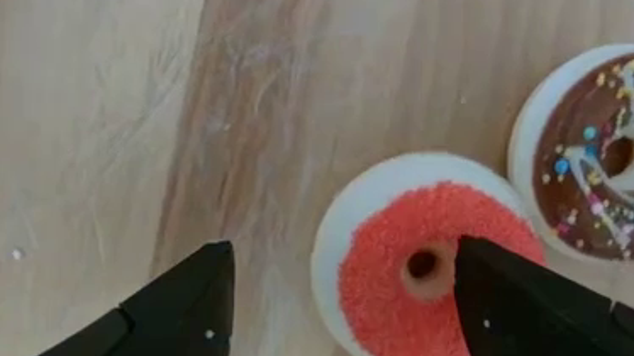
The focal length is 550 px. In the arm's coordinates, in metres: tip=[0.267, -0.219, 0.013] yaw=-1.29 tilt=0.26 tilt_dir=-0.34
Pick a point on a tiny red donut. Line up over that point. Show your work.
Tiny red donut: at (424, 289)
Where the gripper would land: (332, 241)
Error right in the picture ≈ 0.019 m
Error up in the picture ≈ -0.010 m
Picture right, in the arm's axes = (cos(yaw), sin(yaw)) = (cos(-1.29), sin(-1.29)) = (0.277, -0.961)
Picture up, in the arm's axes = (-sin(yaw), cos(yaw)) = (0.961, 0.277)
Move = error right × picture right + error up × picture up = 0.019 × (0.277, -0.961) + (-0.010) × (0.961, 0.277) = (-0.004, -0.021) m
Target = tip + move = (0.267, -0.219) + (-0.004, -0.021) = (0.263, -0.240) m
Distance to move = √((-0.004)² + (-0.021)²) = 0.021 m
Lined up before moving (within 0.02 m)? 0.021 ≥ 0.02, so no
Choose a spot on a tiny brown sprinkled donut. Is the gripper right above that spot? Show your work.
Tiny brown sprinkled donut: at (626, 155)
Where the gripper would land: (332, 241)
Error right in the picture ≈ 0.069 m
Error up in the picture ≈ 0.016 m
Picture right, in the arm's axes = (cos(yaw), sin(yaw)) = (cos(-1.29), sin(-1.29)) = (0.277, -0.961)
Picture up, in the arm's axes = (-sin(yaw), cos(yaw)) = (0.961, 0.277)
Move = error right × picture right + error up × picture up = 0.069 × (0.277, -0.961) + 0.016 × (0.961, 0.277) = (0.034, -0.062) m
Target = tip + move = (0.267, -0.219) + (0.034, -0.062) = (0.301, -0.281) m
Distance to move = √(0.034² + (-0.062)²) = 0.071 m
Lined up (within 0.02 m)? 0.071 ≥ 0.02, so no
